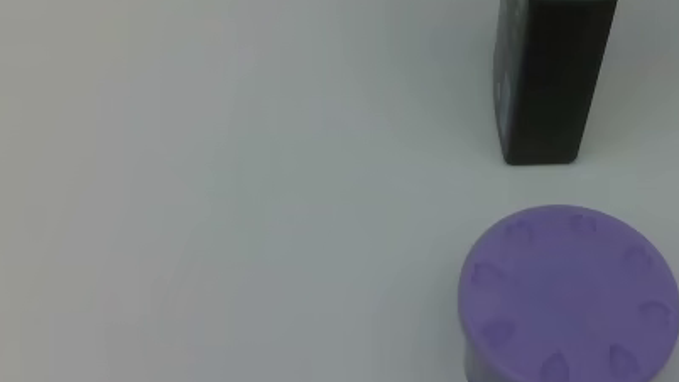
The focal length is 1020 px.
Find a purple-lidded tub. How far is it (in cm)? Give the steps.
Location: (568, 296)
Edge pixels: (463, 270), (664, 363)
Apparent size = sqrt((664 - 463)**2 + (363 - 270)**2) = 221 px
Physical size ~ 7.4 cm
Distance = focal length * physical size / apparent size = 1020 * 7.4 / 221 = 34.2 cm
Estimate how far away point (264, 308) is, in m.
0.40
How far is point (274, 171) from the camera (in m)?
0.44
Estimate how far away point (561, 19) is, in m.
0.37
